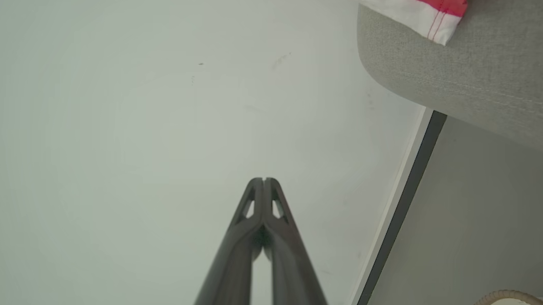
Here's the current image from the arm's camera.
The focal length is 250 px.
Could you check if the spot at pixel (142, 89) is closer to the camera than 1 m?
yes
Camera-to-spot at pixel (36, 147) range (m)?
0.567 m
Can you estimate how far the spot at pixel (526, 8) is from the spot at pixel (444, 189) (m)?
0.579 m
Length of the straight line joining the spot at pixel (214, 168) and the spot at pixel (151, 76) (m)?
0.253 m
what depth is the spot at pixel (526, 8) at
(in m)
0.144 m
